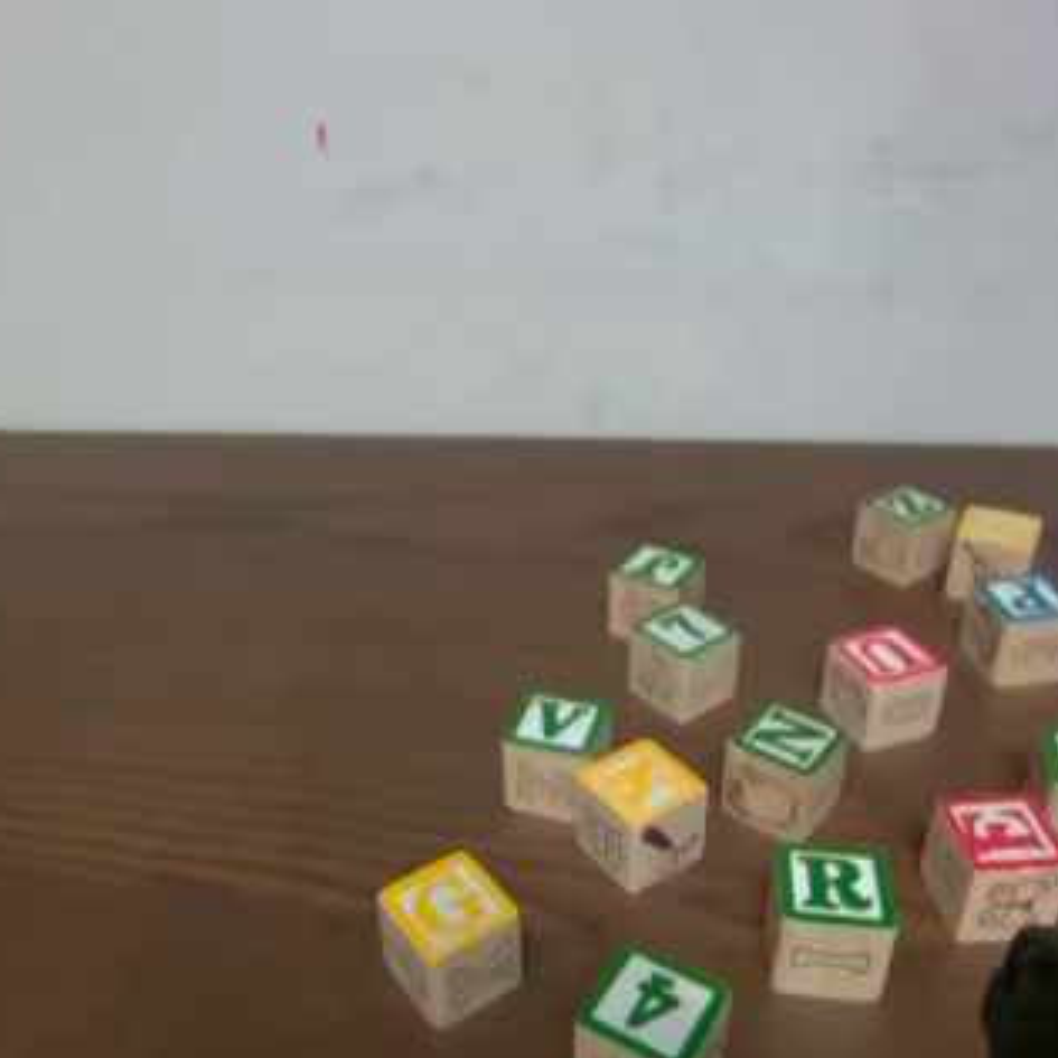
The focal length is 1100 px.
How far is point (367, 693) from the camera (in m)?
0.437
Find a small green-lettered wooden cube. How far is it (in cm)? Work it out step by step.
Pixel: (827, 911)
Edges: (826, 995), (837, 847)
Apparent span = sqrt((837 - 826)**2 + (995 - 847)**2) = 148 px
True span ~ 4.0 cm
Depth = focal length * true span / apparent span = 1100 * 4.0 / 148 = 29.7 cm
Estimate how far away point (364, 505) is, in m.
0.572
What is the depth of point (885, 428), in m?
0.590
